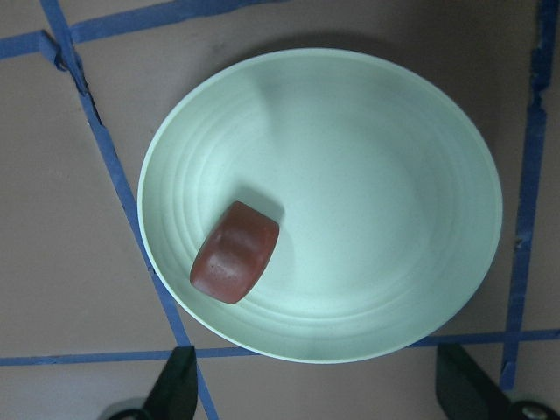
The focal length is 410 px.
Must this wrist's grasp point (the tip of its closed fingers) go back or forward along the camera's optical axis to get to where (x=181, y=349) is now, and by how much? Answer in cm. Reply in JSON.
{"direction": "back", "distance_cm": 1.9}

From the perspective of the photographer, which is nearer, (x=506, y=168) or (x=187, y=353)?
(x=187, y=353)

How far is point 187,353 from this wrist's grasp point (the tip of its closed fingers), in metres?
0.050

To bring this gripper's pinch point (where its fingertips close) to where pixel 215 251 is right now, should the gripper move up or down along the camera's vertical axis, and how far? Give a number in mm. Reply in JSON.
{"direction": "up", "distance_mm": 36}

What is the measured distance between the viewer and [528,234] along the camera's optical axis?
24.3 centimetres

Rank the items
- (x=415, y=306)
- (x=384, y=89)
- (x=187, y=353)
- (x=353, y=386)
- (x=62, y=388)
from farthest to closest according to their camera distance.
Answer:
(x=62, y=388), (x=353, y=386), (x=415, y=306), (x=384, y=89), (x=187, y=353)

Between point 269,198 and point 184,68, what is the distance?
3.39 inches

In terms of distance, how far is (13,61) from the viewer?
0.734ft

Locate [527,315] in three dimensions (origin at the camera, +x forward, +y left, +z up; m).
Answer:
(0.272, -0.164, -0.070)

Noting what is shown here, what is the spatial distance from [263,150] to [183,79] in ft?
0.190

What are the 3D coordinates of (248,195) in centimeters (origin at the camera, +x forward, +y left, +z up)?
(24.4, 2.0, 1.0)

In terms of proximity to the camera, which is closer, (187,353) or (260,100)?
(187,353)

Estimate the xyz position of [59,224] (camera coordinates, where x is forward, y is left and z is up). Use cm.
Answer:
(27.4, 15.0, -0.9)

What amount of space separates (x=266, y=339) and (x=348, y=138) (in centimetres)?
14.7

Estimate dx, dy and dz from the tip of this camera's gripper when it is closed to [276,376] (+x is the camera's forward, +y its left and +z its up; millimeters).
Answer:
(165, 17, -75)

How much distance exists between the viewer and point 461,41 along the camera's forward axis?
0.197 metres

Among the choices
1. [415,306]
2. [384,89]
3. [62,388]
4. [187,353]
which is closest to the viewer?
[187,353]

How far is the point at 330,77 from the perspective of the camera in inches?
7.95

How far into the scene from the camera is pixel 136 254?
0.919 feet

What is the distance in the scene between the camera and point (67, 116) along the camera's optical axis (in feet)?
0.776

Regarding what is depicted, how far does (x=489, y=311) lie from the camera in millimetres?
273

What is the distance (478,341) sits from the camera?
287 mm

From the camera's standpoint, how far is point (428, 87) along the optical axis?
0.183 meters

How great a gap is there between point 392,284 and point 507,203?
3.27 inches

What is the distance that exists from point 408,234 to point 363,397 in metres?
0.160

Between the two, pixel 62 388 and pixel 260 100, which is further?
pixel 62 388

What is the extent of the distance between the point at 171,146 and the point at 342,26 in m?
0.107
